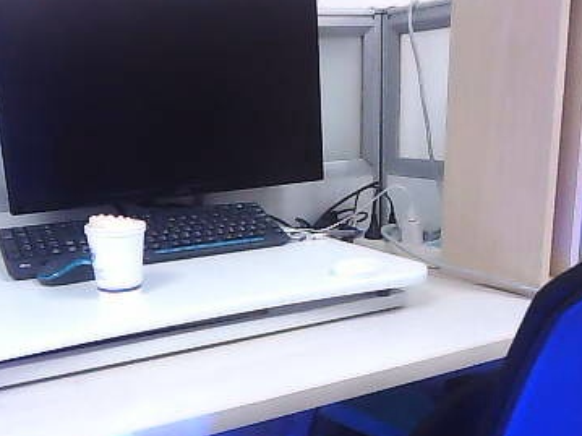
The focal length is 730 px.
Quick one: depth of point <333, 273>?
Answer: 104.5cm.
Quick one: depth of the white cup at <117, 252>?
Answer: 92.5cm.
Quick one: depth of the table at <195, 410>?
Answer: 72.8cm.
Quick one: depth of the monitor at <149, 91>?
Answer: 121.0cm.
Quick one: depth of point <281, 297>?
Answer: 95.3cm.
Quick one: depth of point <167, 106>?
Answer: 122.5cm.
